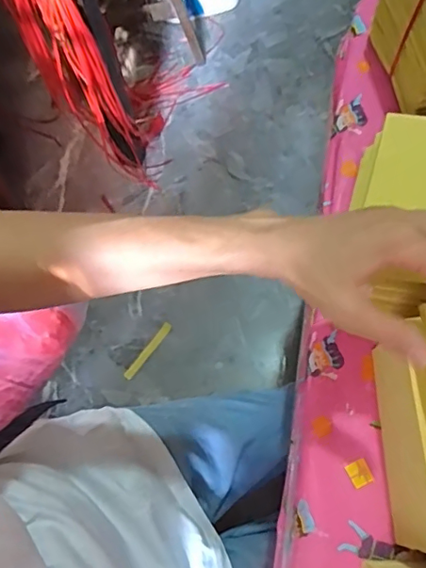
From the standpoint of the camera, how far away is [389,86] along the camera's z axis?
0.548 metres

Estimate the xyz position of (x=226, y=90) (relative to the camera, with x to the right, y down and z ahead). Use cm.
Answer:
(4.4, -51.1, 152.4)

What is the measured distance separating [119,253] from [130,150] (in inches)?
40.37

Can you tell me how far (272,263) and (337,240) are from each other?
0.043 m

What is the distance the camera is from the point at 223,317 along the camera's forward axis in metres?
1.259

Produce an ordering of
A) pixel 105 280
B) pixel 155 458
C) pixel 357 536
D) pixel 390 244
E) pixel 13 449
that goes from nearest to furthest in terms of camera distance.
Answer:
pixel 390 244, pixel 105 280, pixel 357 536, pixel 13 449, pixel 155 458

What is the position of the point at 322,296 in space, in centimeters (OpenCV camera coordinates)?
(6.9, 0.8, 33.2)

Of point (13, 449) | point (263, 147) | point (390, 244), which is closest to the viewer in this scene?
point (390, 244)

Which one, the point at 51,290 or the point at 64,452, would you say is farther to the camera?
the point at 64,452

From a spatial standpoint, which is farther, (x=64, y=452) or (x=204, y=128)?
(x=204, y=128)

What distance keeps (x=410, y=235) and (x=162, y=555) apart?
1.323 ft

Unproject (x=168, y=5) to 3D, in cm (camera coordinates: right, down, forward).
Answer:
(-10.0, -66.3, 140.4)

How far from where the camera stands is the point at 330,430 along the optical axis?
1.433 ft

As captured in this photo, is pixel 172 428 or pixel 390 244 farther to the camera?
pixel 172 428

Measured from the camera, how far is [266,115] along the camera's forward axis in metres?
1.447

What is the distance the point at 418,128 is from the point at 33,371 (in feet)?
2.097

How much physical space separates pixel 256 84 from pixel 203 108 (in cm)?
16.3

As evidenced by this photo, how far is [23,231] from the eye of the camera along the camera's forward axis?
34.9cm

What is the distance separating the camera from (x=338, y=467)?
0.426 metres

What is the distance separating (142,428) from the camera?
0.614 metres

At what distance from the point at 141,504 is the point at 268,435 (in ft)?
0.589

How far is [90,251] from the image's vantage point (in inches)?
13.81

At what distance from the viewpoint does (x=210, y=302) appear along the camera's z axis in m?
1.273
